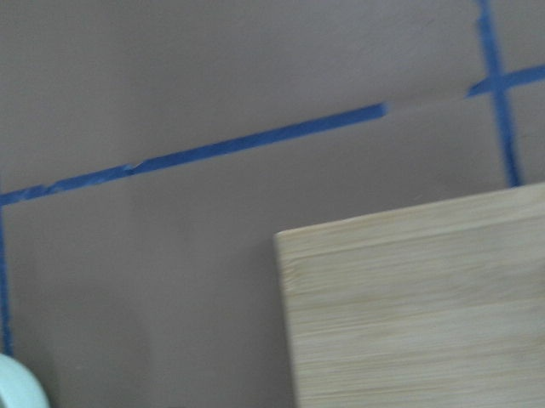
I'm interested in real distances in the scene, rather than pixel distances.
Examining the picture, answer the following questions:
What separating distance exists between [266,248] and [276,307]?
0.141 feet

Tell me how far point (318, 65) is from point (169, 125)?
0.123m

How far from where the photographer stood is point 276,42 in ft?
0.973

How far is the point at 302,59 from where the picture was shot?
292 mm

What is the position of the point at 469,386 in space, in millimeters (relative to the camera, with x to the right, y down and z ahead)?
(124, 116, 248)

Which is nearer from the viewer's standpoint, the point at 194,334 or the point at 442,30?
the point at 442,30

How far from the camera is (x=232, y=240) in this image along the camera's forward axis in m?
0.298

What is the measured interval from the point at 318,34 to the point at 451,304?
0.210m

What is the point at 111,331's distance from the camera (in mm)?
309

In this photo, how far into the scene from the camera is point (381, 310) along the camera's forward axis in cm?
26.2

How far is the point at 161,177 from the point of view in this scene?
1.022 feet

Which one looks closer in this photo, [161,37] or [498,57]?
[498,57]

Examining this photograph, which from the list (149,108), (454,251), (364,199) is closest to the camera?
(454,251)

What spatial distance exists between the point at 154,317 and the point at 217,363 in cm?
6.0

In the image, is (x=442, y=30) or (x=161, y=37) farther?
(x=161, y=37)

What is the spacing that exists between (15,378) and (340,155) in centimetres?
27.8

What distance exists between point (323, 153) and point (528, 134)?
135 millimetres

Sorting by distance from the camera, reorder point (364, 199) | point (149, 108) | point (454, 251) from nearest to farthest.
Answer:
point (454, 251)
point (364, 199)
point (149, 108)

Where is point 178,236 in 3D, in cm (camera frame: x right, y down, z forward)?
(-7.4, 2.6, 30.5)

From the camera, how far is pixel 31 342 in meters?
0.321

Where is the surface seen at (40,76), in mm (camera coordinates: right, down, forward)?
(-199, -108, 335)

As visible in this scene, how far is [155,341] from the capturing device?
30.3cm

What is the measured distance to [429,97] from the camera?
0.885ft
